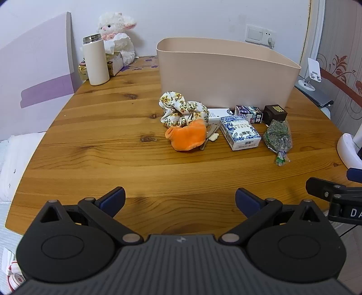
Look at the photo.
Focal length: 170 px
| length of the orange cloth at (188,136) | 5.2 cm |
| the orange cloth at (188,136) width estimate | 3.3 cm |
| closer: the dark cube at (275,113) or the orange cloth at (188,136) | The orange cloth |
